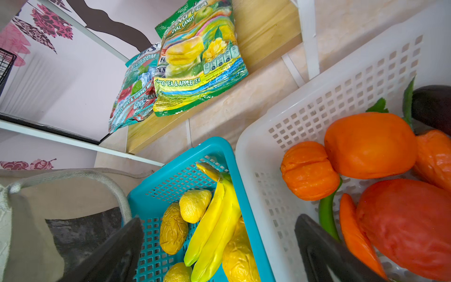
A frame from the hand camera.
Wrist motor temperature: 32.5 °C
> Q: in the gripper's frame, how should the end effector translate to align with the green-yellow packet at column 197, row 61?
2.1 cm left / 7.6 cm up
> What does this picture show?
It shows baskets of colorful produce-like items, with a few bright packets behind them.
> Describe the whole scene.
A white slotted basket on the right holds red, orange and dark vegetables or fruits, and a teal basket beside it holds yellow ones. Colorful packets rest on a wooden surface behind them, near a wall with a pink floral pattern. Part of a pale bin is visible on the left.
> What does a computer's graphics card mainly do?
It processes and produces the images shown on the screen.
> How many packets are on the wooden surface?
Two packets.
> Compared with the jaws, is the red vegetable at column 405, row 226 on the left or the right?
right
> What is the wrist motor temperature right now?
The wrist motor temperature is 32.5 °C.
